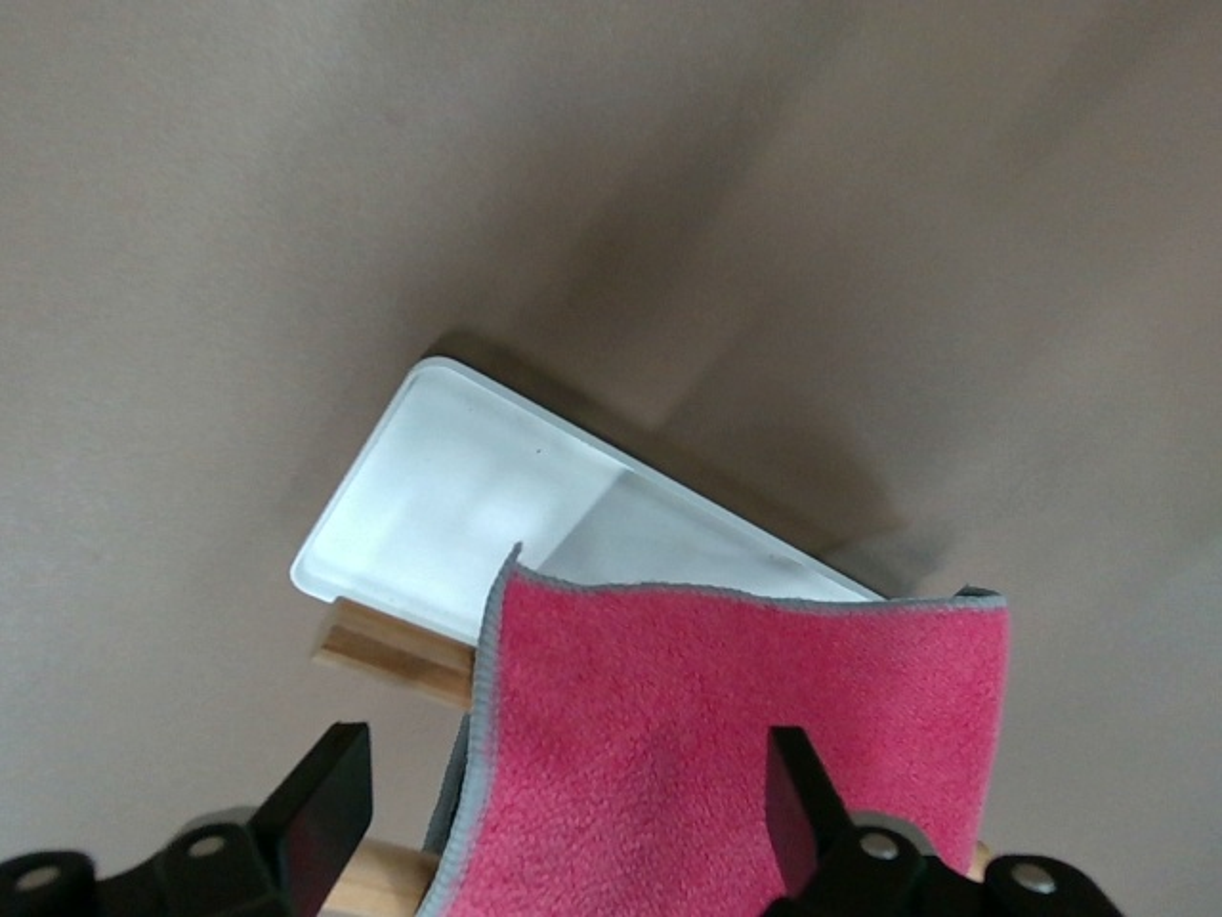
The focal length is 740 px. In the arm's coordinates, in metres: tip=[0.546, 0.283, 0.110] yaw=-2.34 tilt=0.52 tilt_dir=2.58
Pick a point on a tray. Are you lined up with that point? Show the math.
Tray: at (478, 503)
Where the gripper would land: (568, 724)
Offset right in the image ≈ -0.025 m
Offset up in the image ≈ -0.014 m, ignoring height (the point only appears above the landing spot because of the viewpoint)
Image right, in the arm's axes = (cos(yaw), sin(yaw)) = (cos(-2.34), sin(-2.34)) = (-0.696, -0.718)
Image up, in the arm's axes = (-sin(yaw), cos(yaw)) = (0.718, -0.696)
Move = offset right * image right + offset up * image up = -0.025 * (-0.696, -0.718) + (-0.014) * (0.718, -0.696) = (0.007, 0.028) m
Target = tip + move = (0.546, 0.283) + (0.007, 0.028) = (0.553, 0.311) m
Length of the move = sqrt(0.007^2 + 0.028^2) = 0.029 m
Lined up (within 0.02 m)? 0.029 >= 0.02, so no
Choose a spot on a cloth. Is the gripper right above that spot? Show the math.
Cloth: at (747, 736)
Where the gripper would land: (568, 724)
Offset right in the image ≈ 0.047 m
Offset up in the image ≈ -0.027 m
Image right, in the arm's axes = (cos(yaw), sin(yaw)) = (cos(-2.34), sin(-2.34)) = (-0.696, -0.718)
Image up, in the arm's axes = (-sin(yaw), cos(yaw)) = (0.718, -0.696)
Move = offset right * image right + offset up * image up = 0.047 * (-0.696, -0.718) + (-0.027) * (0.718, -0.696) = (-0.052, -0.015) m
Target = tip + move = (0.546, 0.283) + (-0.052, -0.015) = (0.494, 0.268) m
Length of the move = sqrt((-0.052)^2 + (-0.015)^2) = 0.054 m
Lined up (within 0.02 m)? 0.054 >= 0.02, so no
